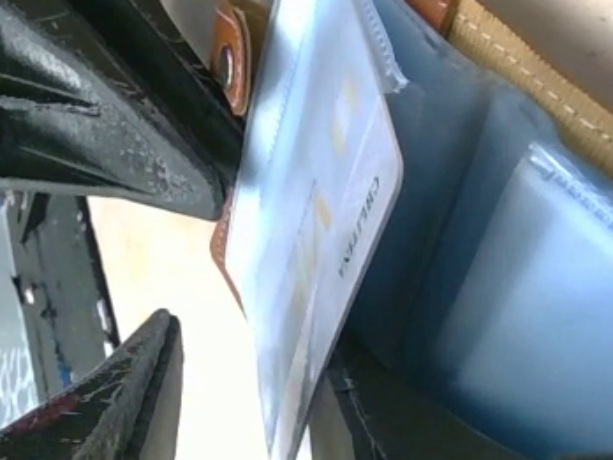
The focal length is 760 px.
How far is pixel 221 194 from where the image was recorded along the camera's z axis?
6.72 inches

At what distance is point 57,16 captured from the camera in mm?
160

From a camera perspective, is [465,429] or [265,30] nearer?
[465,429]

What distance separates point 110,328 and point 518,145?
232 millimetres

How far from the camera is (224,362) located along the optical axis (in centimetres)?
21.4

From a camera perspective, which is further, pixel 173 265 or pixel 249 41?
pixel 173 265

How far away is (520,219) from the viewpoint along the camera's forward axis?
0.100 meters

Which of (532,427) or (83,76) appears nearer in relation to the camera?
(532,427)

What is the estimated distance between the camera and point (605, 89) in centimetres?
10.5

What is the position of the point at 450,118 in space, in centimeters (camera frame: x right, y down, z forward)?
(2.0, -1.6, 10.9)

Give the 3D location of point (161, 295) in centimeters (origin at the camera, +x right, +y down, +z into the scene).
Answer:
(-4.9, 2.2, 25.1)

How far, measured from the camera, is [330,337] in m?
0.117

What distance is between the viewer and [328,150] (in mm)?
127

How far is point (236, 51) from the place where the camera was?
0.167 m

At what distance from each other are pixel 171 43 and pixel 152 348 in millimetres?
82

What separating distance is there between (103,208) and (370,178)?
0.217m

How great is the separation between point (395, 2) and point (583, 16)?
28 millimetres
